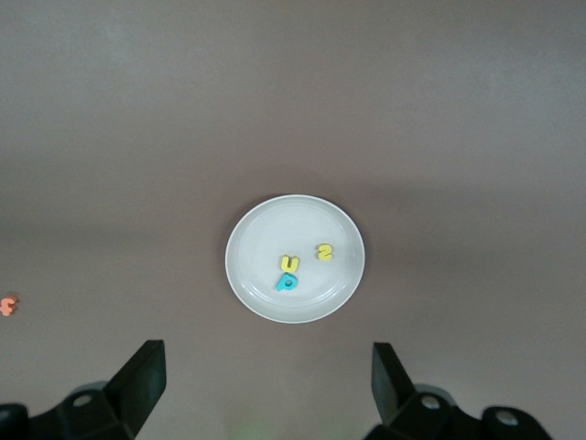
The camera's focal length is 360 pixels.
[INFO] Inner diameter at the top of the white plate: 18.8 cm
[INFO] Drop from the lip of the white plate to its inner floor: 1.8 cm
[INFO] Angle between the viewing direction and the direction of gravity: 17°
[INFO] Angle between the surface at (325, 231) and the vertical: 88°
